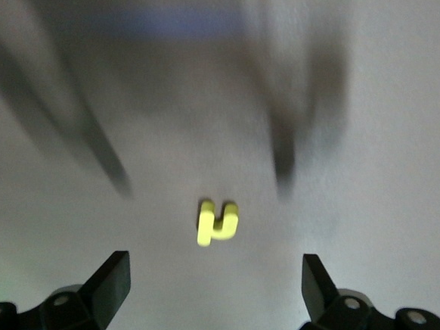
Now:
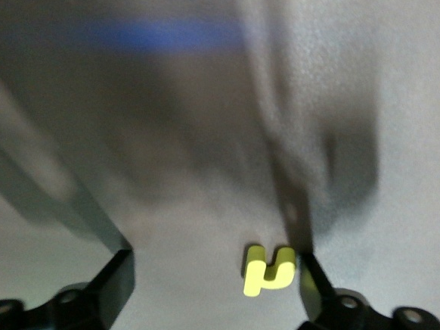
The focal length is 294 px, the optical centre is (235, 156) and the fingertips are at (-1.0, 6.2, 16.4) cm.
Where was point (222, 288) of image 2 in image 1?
[179, 235]
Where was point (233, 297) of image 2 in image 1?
[188, 245]
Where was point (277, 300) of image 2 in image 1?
[224, 251]
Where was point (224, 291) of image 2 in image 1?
[180, 238]
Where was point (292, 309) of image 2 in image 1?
[237, 260]
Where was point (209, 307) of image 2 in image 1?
[169, 255]
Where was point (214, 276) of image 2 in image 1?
[173, 226]
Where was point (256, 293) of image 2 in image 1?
[207, 243]
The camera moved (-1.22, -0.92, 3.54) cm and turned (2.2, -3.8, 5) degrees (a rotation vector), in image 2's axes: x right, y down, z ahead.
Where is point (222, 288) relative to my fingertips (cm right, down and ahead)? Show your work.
In image 1: (179, 235)
Lens distortion: small
Corrected for the turn = (179, 235) rotated by (-2.2, 3.8, -5) degrees = (206, 250)
Parallax in y = 250 - 288 = -38 px
Pixels from centre = 250 - 156 = 94 px
Depth = (focal length × move down - pixels from centre × move ahead) / parallax = (294 × (-0.92) - 94 × 3.54) / (-38) = (-270.48 - 332.76) / (-38) = -603.24 / (-38) = 15.9 cm
Right of the camera = (x - centre x) × depth / focal length = (222 - 235) × 15.9 / 294 = -0.7 cm
Down from the camera = (y - centre y) × depth / focal length = (288 - 156) × 15.9 / 294 = 7.1 cm
From the fingertips = (right, down, depth) - fingertips = (-0.7, 7.1, 15.9) - (-1.0, 6.2, 16.4) = (0.3, 0.9, -0.5) cm
Would the fingertips close on that exact spot? yes
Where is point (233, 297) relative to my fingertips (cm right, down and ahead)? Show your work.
In image 1: (188, 245)
Lens distortion: small
Corrected for the turn = (188, 245) rotated by (-2.2, 3.8, -5) degrees = (216, 260)
Parallax in y = 260 - 297 = -37 px
Pixels from centre = 260 - 156 = 104 px
Depth = (focal length × move down - pixels from centre × move ahead) / parallax = (294 × (-0.92) - 104 × 3.54) / (-37) = (-270.48 - 368.16) / (-37) = -638.64 / (-37) = 17.3 cm
Right of the camera = (x - centre x) × depth / focal length = (233 - 235) × 17.3 / 294 = -0.1 cm
Down from the camera = (y - centre y) × depth / focal length = (297 - 156) × 17.3 / 294 = 8.3 cm
From the fingertips = (right, down, depth) - fingertips = (-0.1, 8.3, 17.3) - (-1.0, 6.2, 16.4) = (0.9, 2.1, 0.9) cm
Would the fingertips close on that exact spot? no
